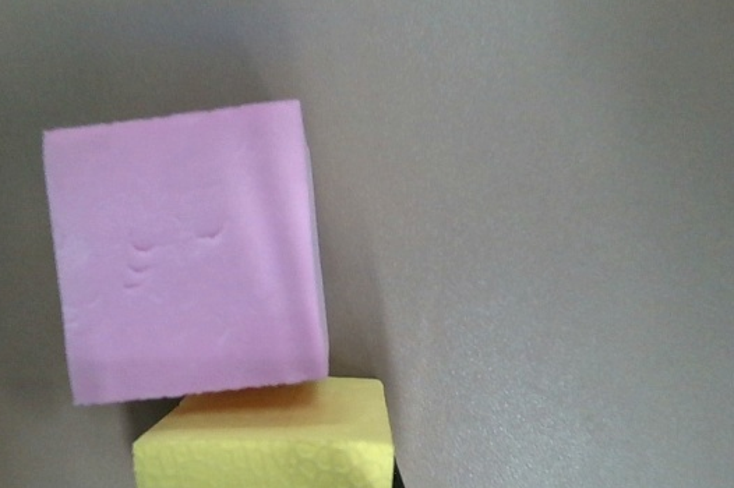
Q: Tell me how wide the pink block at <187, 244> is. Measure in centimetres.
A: 6.0 cm
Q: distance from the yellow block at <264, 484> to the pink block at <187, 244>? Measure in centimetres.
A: 5.7 cm
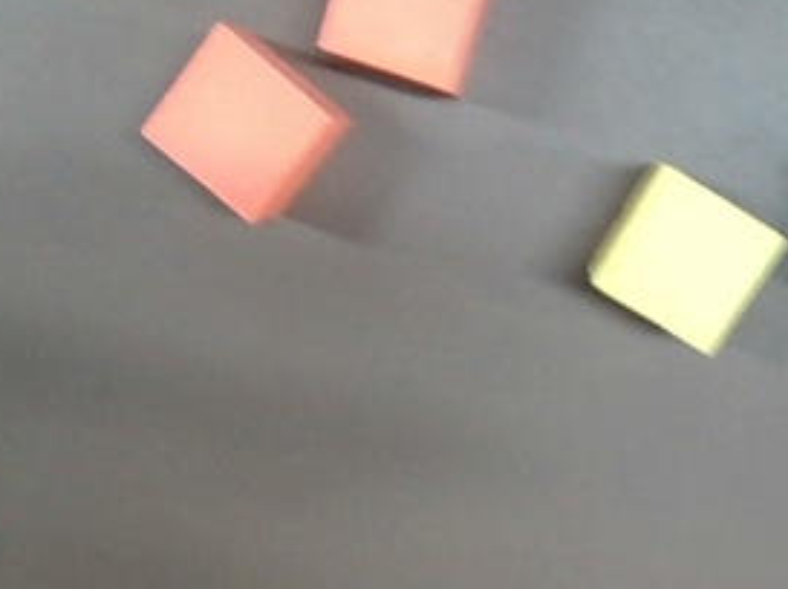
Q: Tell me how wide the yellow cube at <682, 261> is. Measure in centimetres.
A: 6.6 cm
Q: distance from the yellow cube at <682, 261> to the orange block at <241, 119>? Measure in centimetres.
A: 20.0 cm
